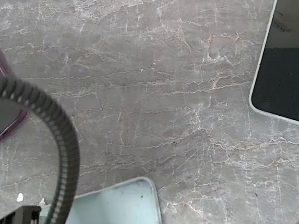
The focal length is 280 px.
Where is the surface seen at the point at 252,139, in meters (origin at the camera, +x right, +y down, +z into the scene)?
(0.105, 0.025, 0.271)

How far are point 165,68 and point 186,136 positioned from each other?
0.077 meters

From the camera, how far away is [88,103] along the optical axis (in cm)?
34.9

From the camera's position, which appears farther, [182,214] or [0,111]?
[0,111]

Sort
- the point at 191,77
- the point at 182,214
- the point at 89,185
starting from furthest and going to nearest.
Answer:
the point at 89,185 → the point at 191,77 → the point at 182,214

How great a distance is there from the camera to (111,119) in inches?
13.14

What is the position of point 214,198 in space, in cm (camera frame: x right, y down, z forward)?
(6.6, 7.9, 27.5)

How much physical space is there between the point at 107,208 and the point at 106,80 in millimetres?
135

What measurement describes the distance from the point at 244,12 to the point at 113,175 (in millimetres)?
223

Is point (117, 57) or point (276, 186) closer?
point (276, 186)

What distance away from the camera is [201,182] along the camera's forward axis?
0.926ft

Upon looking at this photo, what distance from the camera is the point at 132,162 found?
1.030 ft

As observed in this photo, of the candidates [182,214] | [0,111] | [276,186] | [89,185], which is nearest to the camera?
[276,186]

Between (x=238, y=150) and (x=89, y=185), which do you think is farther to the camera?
(x=89, y=185)

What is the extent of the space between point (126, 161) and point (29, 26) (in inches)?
9.02

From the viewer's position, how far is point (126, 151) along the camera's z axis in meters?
0.319

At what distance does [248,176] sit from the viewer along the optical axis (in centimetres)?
26.6

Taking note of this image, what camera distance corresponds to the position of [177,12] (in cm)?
32.8

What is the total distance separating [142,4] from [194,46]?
0.293ft

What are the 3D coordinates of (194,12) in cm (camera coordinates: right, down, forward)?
(5.5, -11.1, 31.9)

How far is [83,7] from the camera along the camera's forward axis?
380mm

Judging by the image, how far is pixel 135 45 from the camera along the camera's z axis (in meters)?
0.340

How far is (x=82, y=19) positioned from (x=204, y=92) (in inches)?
7.52
